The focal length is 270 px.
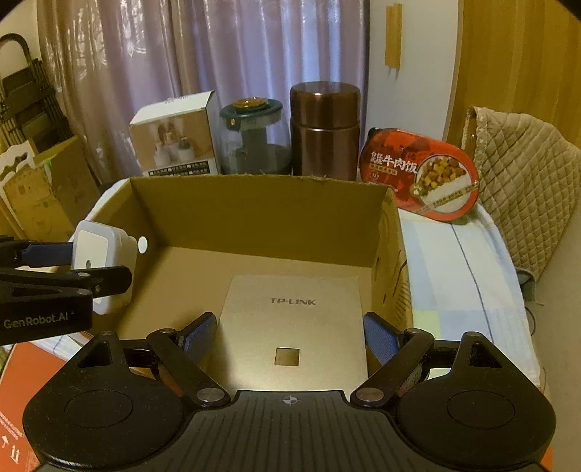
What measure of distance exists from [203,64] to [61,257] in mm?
1237

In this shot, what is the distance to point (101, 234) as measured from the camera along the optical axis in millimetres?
157

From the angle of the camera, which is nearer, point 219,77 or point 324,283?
point 324,283

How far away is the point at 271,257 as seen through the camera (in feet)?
1.207

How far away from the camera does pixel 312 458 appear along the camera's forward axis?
3.9cm

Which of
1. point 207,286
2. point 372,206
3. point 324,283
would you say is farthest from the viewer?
point 207,286

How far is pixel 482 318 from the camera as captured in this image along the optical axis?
27.6 cm

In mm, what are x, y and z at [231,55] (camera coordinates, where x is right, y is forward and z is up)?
(-273, 999, 907)

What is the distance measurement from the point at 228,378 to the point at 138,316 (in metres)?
0.267

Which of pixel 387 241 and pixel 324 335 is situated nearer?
pixel 324 335

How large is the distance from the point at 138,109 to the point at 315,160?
4.311ft

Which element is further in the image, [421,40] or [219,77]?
[219,77]

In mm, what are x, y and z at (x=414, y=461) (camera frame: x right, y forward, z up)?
(23, 35, -39)

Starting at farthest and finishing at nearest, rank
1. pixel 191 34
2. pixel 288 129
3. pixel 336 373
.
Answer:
pixel 191 34
pixel 288 129
pixel 336 373

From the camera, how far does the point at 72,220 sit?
83.6 cm

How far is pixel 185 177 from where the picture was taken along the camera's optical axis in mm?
296

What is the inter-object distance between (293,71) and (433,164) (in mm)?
957

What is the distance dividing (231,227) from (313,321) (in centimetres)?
23.7

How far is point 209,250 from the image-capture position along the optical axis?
0.384 m

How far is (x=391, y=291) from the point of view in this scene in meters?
0.197

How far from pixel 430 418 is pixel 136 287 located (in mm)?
387

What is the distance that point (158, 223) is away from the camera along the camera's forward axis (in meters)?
0.363

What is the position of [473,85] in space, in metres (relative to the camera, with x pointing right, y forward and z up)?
(0.339, 0.346, 0.306)
